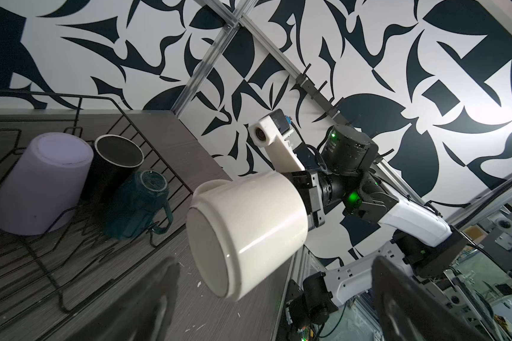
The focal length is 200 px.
Prompt: If the gripper needs to reach the green mug at <139, 198>, does it go right or left from the camera's viewpoint?
Response: left

Prompt: When adding a border on one side to centre the green mug at <139, 198>, which side is left without a border, left or right?
Response: right

Prompt: If the picture stays fixed, which way must the frame move to put the black dish rack at <70, 263> in the centre, left or right?
Response: left

